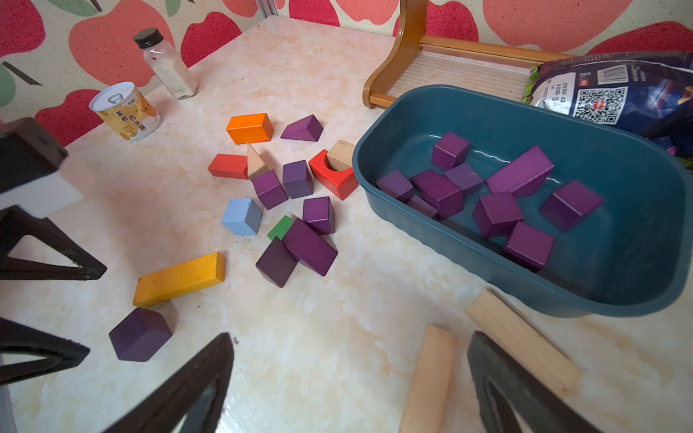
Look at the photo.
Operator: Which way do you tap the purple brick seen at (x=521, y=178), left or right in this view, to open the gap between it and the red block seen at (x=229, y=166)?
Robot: right
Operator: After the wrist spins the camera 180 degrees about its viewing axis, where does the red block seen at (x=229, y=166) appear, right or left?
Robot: right
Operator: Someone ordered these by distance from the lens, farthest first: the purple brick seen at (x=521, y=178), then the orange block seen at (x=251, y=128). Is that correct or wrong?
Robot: wrong
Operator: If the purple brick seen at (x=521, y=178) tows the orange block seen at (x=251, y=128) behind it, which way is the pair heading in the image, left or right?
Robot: right
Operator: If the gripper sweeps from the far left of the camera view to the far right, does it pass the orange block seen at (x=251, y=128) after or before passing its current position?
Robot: before
